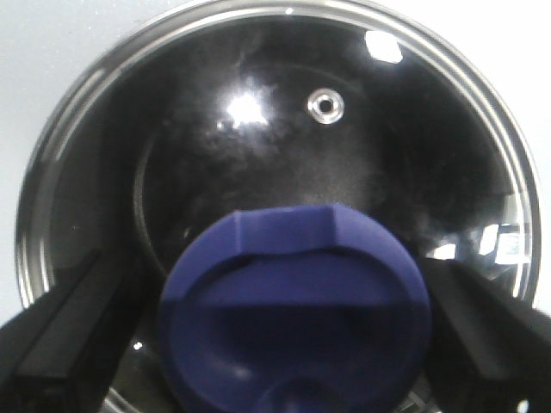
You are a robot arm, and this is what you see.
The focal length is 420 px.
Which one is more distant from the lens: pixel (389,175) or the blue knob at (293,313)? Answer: pixel (389,175)
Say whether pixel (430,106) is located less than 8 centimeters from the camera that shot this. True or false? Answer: False.
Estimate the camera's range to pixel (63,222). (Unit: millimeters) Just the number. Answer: 152
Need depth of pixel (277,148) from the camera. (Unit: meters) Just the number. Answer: 0.226
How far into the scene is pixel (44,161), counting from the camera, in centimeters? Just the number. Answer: 13.8
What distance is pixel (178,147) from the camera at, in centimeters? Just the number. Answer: 21.6
